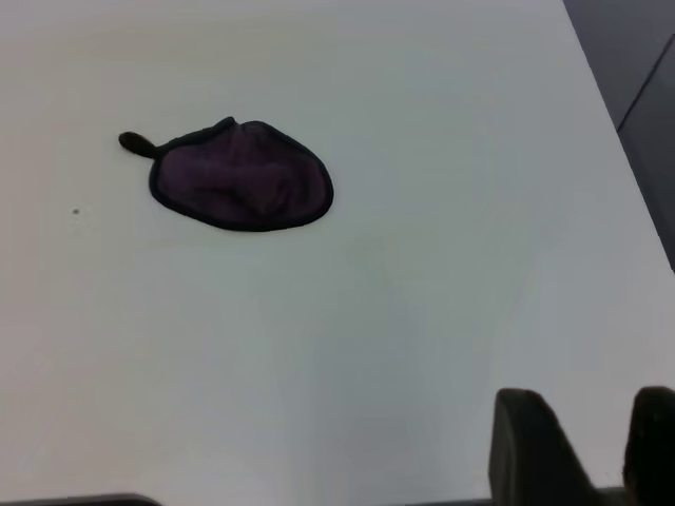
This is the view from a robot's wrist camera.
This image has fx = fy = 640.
**Question:** At what distance from the camera does the point at (264, 229) appear?
**Answer:** 22.0 inches

**Question:** From the camera, how far is the point at (647, 349)?
**Answer:** 20.3 inches

**Question:** Is the point at (273, 332) more remote from the camera than the point at (65, 55)? Answer yes or no.
**Answer:** No

**Question:** How far away does the point at (294, 280) sit from the point where this was shot?
**Answer:** 21.1 inches

**Question:** If I'm looking through this camera, how far away is the point at (192, 280)?
**Answer:** 21.0 inches

**Question:** Estimate how far the point at (264, 229) lies from the point at (273, 332) in the physical scene.
**Answer:** 3.9 inches

**Question:** Tell me the distance between the camera and the point at (363, 122).
**Answer:** 24.9 inches

